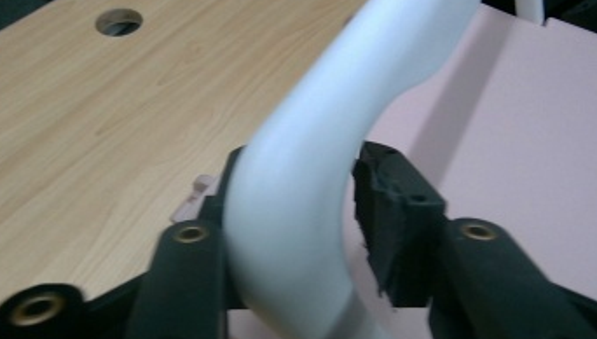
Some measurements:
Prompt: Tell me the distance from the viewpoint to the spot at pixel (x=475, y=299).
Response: About 6.0 centimeters.

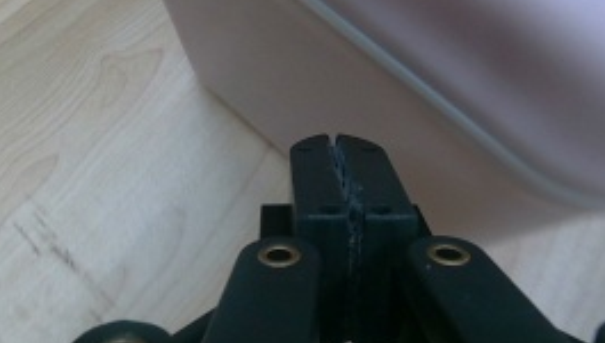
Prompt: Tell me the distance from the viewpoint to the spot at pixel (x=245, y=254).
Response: About 7.9 centimeters.

